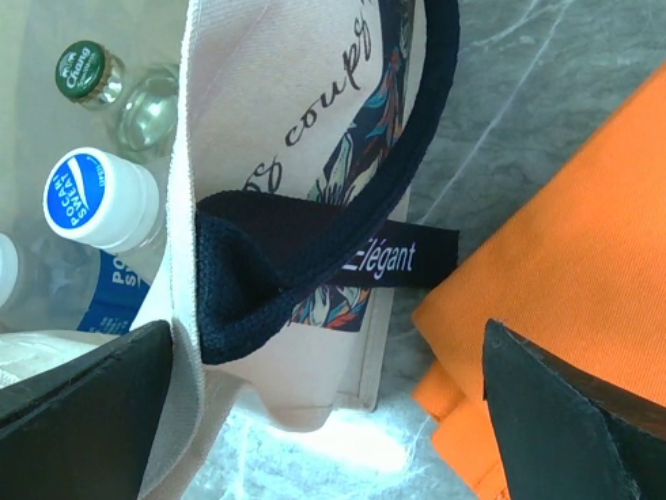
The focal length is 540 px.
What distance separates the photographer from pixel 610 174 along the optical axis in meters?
0.263

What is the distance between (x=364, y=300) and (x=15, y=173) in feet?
0.601

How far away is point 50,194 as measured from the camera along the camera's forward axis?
0.170 meters

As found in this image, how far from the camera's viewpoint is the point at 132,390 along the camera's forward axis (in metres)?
0.122

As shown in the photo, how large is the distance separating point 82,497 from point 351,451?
247mm

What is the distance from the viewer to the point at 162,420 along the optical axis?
0.461ft

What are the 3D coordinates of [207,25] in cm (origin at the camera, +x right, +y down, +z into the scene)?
(-2.5, -4.5, 10.9)

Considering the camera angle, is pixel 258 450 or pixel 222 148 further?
pixel 258 450

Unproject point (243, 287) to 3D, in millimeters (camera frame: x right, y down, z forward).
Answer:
(-21, 9, 127)

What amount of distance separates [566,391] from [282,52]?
4.17 inches

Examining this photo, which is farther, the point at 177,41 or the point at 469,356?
the point at 177,41

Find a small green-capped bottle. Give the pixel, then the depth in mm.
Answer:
(89,71), 233 mm

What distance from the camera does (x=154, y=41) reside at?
12.61 inches

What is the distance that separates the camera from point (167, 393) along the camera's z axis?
140 millimetres

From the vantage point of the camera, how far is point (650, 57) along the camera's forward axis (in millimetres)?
307

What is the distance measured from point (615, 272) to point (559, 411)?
0.642ft

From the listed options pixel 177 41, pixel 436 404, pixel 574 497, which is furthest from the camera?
pixel 177 41

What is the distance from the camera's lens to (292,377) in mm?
246
